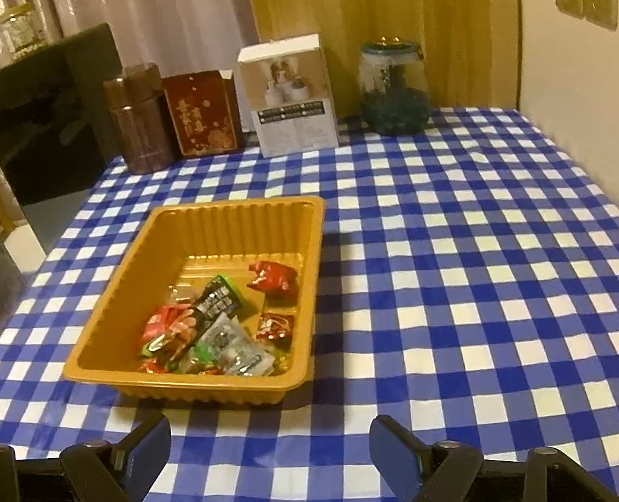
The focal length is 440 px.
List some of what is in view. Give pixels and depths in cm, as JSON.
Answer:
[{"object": "blue-and-white checked tablecloth", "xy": [479, 292], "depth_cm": 43.6}, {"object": "orange plastic tray", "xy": [105, 331], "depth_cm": 38.6}]

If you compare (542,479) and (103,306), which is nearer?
(542,479)

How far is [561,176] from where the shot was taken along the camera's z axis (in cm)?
60.3

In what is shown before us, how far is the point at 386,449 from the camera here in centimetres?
10.6

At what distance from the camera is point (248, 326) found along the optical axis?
440mm

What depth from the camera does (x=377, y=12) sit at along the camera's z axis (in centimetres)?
72.6

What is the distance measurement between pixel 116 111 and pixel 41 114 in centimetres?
31.9

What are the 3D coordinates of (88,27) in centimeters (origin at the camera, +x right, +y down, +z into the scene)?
(-82.5, -91.3, 142.6)

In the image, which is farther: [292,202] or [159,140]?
[159,140]

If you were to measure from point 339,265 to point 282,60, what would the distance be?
35.9 cm

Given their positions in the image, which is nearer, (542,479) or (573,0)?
(542,479)

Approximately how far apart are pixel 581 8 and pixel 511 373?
0.561 meters

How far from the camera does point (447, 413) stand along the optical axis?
330 millimetres

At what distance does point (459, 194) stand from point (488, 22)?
0.419 m

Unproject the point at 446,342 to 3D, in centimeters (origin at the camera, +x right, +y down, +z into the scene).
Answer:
(12.7, 8.1, 39.0)

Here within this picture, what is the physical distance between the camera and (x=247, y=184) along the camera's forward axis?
68.6cm

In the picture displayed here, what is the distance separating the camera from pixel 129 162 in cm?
77.5

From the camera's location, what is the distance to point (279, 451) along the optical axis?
323 mm
